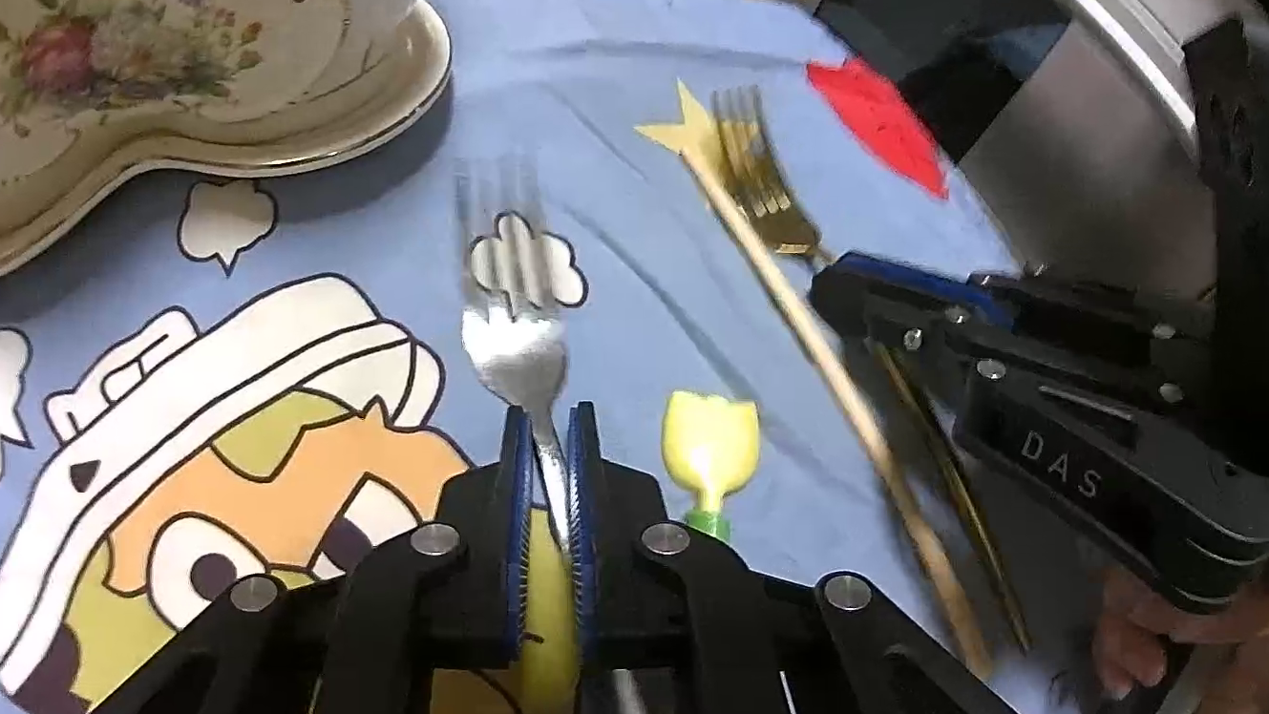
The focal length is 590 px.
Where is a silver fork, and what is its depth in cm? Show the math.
Pixel: (513, 329)
Endpoints: (474, 366), (566, 352)
Apparent size = √((566 - 474)² + (366 - 352)²) = 93 px
Actual size ≈ 2.3 cm
Depth = focal length × actual size / apparent size = 590 × 2.3 / 93 = 14.6 cm
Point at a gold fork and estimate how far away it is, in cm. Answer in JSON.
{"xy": [751, 170], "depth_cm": 19.3}
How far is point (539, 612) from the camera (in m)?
0.108
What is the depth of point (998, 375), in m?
0.095
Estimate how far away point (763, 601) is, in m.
0.063
